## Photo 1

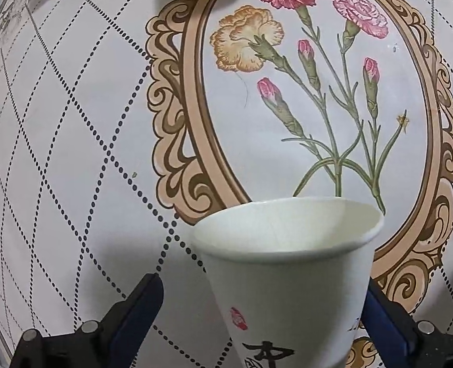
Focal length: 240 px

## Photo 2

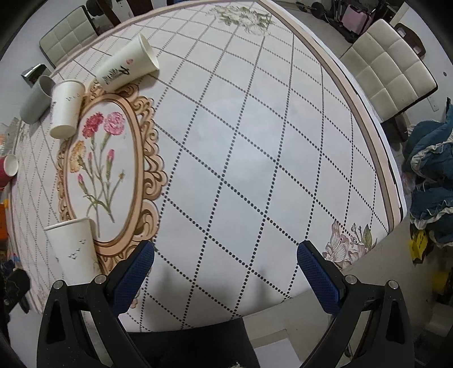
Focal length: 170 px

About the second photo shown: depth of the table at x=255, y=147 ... 204mm
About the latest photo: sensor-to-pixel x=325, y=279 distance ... 69mm
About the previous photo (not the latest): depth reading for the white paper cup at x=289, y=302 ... 62mm
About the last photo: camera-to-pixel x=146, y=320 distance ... 176mm
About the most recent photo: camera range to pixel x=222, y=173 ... 200mm
